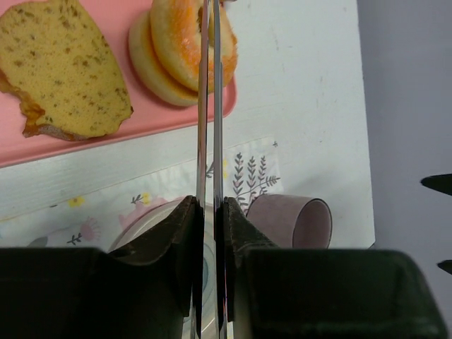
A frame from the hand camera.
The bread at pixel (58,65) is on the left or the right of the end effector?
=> Left.
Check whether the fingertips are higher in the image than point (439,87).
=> No.
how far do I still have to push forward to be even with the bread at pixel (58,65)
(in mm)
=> Roughly 118 millimeters.
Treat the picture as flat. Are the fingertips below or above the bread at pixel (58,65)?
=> Below.
